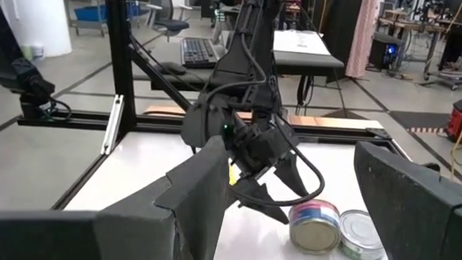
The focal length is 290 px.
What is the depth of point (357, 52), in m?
3.93
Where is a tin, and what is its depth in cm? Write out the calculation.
Pixel: (314, 215)
Endpoints: (289, 228), (338, 226)
Size in pixels = √((338 - 289)² + (228 - 226)²) = 49 px
Physical size ≈ 7.9 cm
Depth = focal length × physical size / size in pixels = 290 × 7.9 / 49 = 46.8 cm
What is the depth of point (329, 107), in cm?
333.0
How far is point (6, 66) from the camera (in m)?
0.65
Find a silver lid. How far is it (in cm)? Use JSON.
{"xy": [359, 233], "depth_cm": 47.6}
